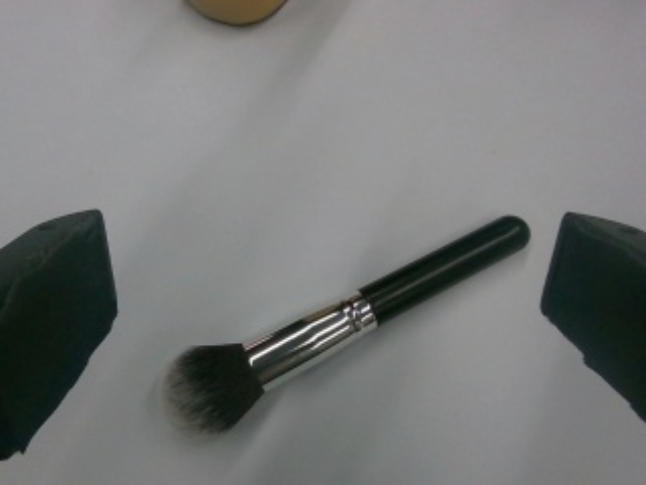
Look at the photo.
> Camera-wise, the surface at column 132, row 197 or the surface at column 350, row 455, which is closer? Tell me briefly.
The surface at column 350, row 455 is closer.
> Of the surface at column 485, row 144 and the surface at column 638, row 461, which is a longer way from the camera? Tell me briefly.
the surface at column 485, row 144
> Order the surface at column 204, row 425 and the surface at column 313, row 285 by distance to the camera: which is closest? Tell me briefly.
Pretty sure it's the surface at column 204, row 425.
> If I'm looking through this camera, how far away is the surface at column 255, row 397? Tell me briefly.
It's about 0.161 metres away.
> How distant is the surface at column 132, row 197 from the surface at column 485, row 144? Tell me briefly.
It's about 0.176 metres.
